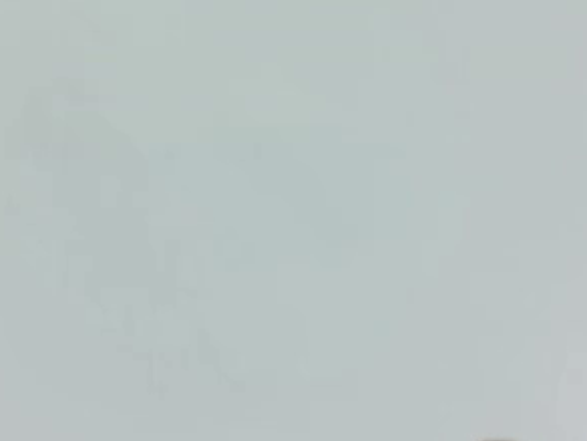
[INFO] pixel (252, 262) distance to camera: 23.2 in
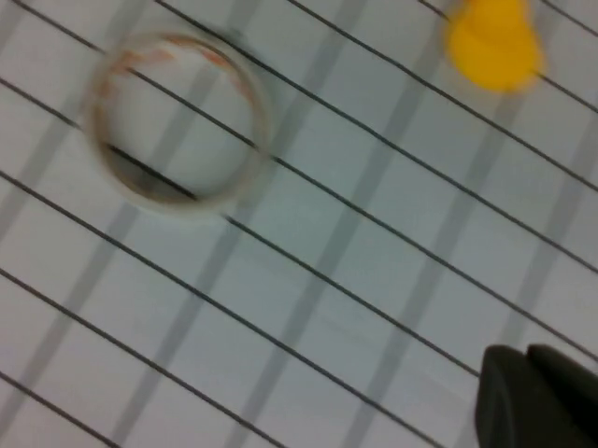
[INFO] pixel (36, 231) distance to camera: 12.9 in
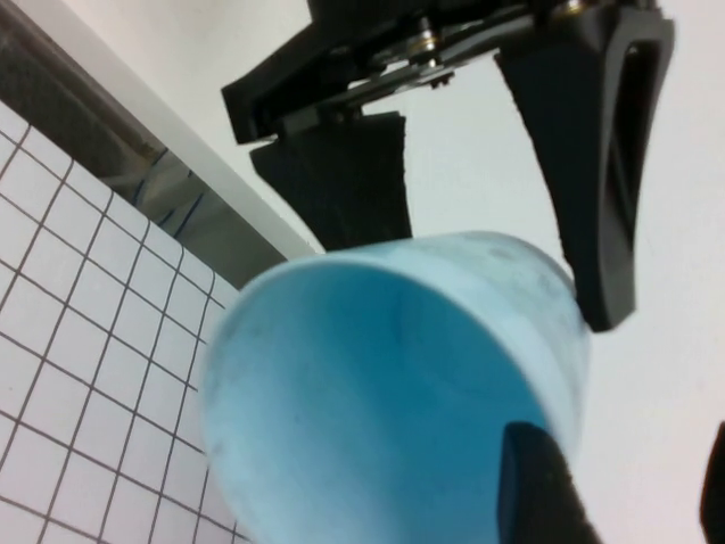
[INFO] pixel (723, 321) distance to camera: 20.7 in
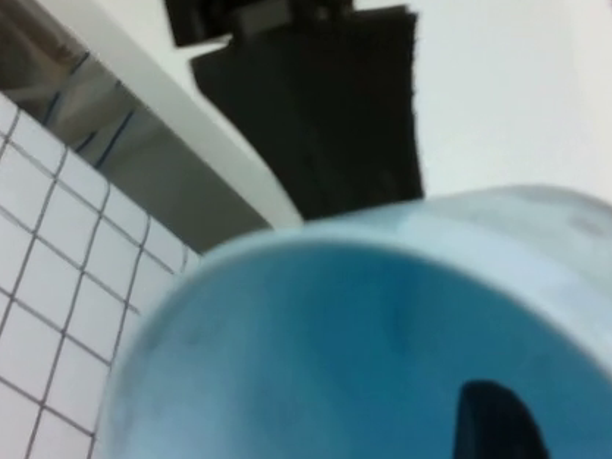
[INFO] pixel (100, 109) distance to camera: 48.1 in
